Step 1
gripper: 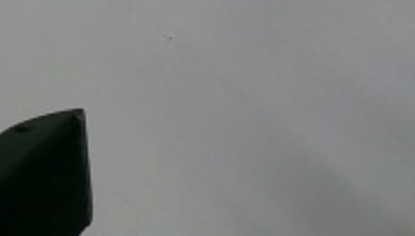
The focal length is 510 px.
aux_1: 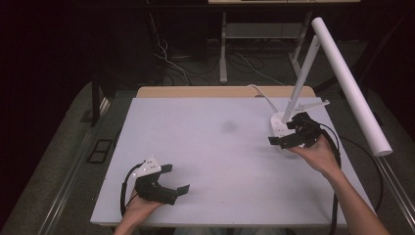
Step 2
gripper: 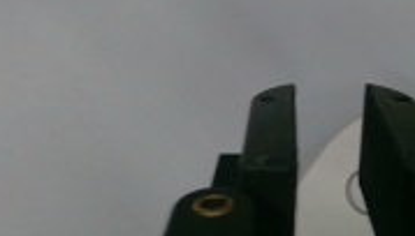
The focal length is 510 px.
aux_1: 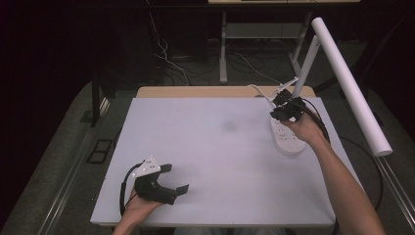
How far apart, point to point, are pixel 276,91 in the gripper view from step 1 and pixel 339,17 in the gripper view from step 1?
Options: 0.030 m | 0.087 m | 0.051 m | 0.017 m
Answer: 0.051 m
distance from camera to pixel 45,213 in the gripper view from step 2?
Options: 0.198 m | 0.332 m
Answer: 0.198 m
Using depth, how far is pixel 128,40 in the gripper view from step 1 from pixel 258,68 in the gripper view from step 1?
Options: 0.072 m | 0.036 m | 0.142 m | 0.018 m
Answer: 0.072 m
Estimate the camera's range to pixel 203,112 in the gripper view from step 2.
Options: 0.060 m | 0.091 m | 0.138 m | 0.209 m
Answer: 0.209 m
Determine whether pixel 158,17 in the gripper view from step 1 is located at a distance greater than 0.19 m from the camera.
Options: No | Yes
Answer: Yes
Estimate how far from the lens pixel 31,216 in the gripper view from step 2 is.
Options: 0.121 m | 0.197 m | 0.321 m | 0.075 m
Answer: 0.197 m
